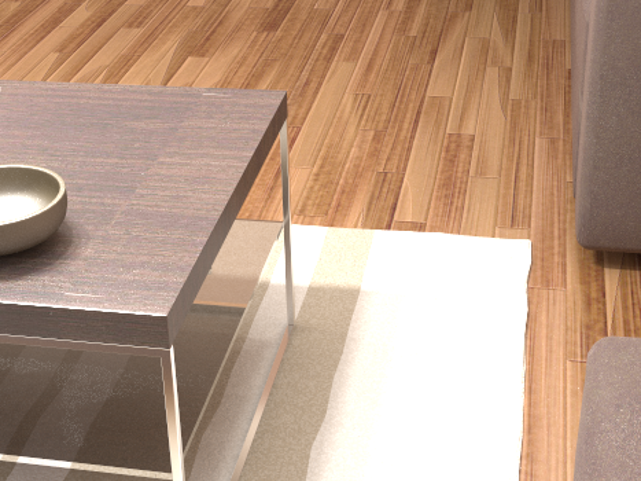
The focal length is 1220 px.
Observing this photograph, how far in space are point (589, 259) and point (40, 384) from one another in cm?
144

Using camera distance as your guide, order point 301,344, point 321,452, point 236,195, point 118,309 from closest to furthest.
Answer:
1. point 118,309
2. point 236,195
3. point 321,452
4. point 301,344

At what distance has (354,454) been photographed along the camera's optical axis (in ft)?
7.53

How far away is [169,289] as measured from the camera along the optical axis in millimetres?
1752

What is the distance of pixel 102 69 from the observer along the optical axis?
164 inches

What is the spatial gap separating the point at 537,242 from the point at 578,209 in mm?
210

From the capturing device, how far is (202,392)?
202cm

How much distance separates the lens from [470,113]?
3.74m

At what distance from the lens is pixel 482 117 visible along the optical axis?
371 cm

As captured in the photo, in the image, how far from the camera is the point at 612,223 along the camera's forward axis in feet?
9.20

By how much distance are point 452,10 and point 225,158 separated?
267cm

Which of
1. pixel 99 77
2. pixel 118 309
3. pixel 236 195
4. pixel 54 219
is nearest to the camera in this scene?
pixel 118 309

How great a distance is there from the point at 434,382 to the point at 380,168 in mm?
1043

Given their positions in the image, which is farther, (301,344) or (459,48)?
(459,48)

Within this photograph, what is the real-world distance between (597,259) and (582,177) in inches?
9.9

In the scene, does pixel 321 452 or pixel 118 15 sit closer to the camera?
pixel 321 452

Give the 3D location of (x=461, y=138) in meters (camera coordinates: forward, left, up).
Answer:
(3.58, -0.41, 0.30)

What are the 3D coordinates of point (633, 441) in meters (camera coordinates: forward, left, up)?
(1.45, -0.36, -0.23)

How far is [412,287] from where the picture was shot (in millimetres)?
2814

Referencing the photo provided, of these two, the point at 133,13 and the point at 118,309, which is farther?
the point at 133,13

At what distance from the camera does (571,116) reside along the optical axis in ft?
12.2

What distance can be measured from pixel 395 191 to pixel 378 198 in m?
0.06

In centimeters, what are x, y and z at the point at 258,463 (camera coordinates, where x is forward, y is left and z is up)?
(227, 12, -41)
